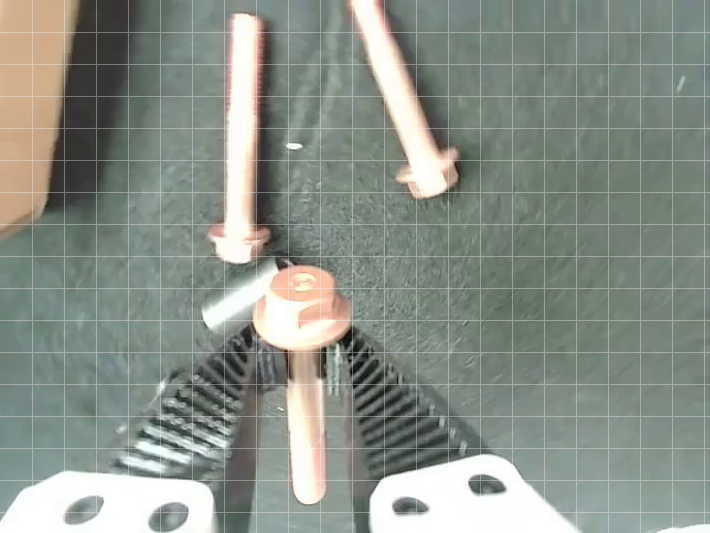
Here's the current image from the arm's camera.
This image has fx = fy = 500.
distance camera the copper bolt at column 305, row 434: 0.137 m
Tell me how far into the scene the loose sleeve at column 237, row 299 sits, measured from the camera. 0.165 m
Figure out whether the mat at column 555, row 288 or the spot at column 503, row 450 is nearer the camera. the mat at column 555, row 288
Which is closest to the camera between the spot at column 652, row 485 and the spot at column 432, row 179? the spot at column 432, row 179
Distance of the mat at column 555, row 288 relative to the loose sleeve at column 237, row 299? 0.109 m
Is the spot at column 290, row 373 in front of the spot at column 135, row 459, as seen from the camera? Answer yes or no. no
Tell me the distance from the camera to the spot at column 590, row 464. 0.211 m
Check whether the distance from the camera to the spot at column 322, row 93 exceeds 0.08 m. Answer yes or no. yes
